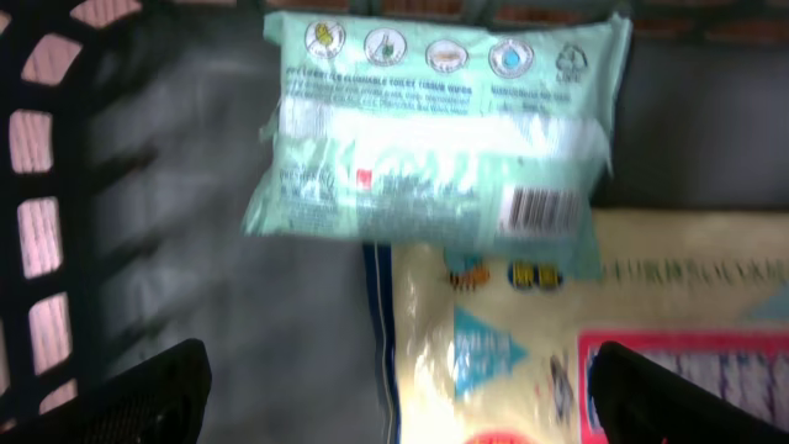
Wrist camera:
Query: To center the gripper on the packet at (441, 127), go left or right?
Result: right
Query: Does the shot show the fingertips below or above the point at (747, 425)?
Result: above
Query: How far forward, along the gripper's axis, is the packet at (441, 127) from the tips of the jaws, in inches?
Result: approx. 2.1 in
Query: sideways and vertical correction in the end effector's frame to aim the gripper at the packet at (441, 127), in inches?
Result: 0.6 in to the right, 1.7 in up
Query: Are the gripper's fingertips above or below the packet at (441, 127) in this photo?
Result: below
